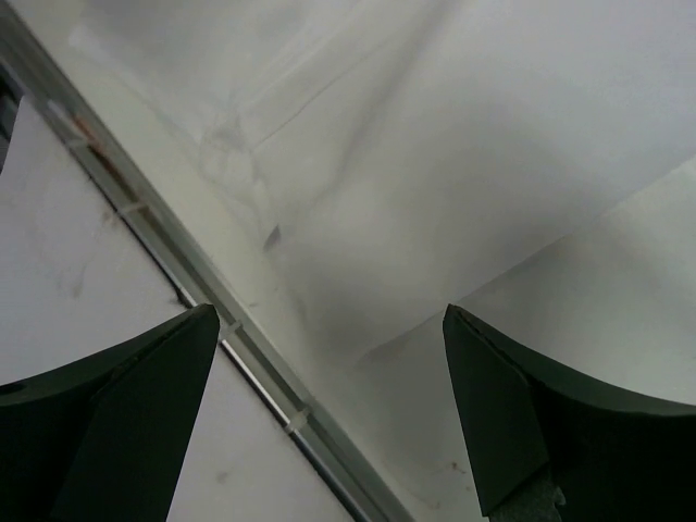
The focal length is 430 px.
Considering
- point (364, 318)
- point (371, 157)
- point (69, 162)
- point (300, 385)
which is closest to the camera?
point (371, 157)

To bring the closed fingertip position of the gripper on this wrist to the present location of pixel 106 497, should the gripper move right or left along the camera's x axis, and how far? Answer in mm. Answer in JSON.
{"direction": "left", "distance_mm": 41}

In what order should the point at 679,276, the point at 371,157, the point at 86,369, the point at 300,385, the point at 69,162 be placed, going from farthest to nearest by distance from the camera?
1. the point at 69,162
2. the point at 300,385
3. the point at 371,157
4. the point at 679,276
5. the point at 86,369

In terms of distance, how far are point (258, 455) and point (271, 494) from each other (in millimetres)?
29

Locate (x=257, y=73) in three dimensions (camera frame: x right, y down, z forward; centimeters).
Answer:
(-4.0, -8.5, 18.5)

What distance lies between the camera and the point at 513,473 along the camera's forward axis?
3.51 inches

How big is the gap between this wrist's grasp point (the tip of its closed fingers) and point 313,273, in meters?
0.056

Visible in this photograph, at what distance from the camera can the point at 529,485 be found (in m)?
0.081

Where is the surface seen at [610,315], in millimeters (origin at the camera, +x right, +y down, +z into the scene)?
(94, 17, 151)

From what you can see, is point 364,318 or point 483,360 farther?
point 364,318

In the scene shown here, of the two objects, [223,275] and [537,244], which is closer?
[537,244]

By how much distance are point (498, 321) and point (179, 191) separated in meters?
0.172

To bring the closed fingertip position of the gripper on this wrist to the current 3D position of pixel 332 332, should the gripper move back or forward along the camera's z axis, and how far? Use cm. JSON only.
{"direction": "forward", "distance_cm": 5.9}

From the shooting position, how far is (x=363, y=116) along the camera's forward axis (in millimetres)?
169

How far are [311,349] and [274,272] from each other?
0.044 m

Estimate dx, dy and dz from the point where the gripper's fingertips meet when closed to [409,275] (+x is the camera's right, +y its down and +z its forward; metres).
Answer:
(0.032, -0.013, 0.032)

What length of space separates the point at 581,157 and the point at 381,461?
16.9 centimetres

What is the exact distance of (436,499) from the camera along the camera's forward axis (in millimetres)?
211

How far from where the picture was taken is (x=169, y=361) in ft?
0.356

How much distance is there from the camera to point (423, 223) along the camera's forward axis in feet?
0.564

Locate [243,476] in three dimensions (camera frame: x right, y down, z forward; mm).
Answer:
(-67, 133, 269)

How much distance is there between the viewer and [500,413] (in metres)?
0.097

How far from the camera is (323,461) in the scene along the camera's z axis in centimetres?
23.6

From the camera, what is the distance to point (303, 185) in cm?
19.1

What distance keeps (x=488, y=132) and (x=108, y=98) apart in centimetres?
20.2

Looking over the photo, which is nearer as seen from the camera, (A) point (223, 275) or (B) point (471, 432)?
(B) point (471, 432)
